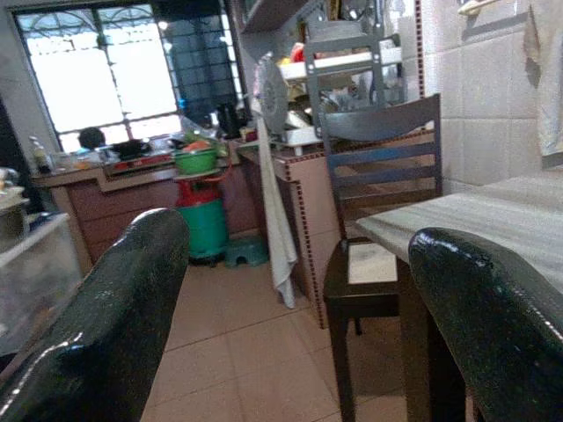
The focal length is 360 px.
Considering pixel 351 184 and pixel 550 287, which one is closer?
pixel 550 287

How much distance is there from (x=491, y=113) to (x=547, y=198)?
0.710 metres

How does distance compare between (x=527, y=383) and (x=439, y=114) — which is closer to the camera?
(x=527, y=383)

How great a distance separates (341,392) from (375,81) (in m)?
0.938

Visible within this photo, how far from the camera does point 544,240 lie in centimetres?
34.6

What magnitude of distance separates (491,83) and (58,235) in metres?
1.342

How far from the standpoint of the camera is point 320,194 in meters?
1.214

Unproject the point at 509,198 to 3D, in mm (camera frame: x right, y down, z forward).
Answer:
(302, -14, 478)

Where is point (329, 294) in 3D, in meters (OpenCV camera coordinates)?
(0.110, 0.211, 0.879)

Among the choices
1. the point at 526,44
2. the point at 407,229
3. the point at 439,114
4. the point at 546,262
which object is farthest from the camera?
the point at 439,114

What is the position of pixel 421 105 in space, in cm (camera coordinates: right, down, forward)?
(40.4, -30.6, 105.1)

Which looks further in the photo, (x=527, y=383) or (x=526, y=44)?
(x=526, y=44)

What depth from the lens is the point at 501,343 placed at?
0.220 feet

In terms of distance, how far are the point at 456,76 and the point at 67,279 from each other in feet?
4.454

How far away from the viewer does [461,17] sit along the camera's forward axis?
1.061 m

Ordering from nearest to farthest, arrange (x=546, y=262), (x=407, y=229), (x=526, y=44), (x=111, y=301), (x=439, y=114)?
(x=111, y=301), (x=546, y=262), (x=407, y=229), (x=526, y=44), (x=439, y=114)

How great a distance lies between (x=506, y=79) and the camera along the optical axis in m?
0.976

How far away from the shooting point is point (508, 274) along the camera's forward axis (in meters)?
0.069

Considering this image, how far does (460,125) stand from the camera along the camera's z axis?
1.177m

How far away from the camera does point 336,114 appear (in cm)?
111.0

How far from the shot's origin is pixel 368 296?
2.773 feet

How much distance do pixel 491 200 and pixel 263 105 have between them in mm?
892
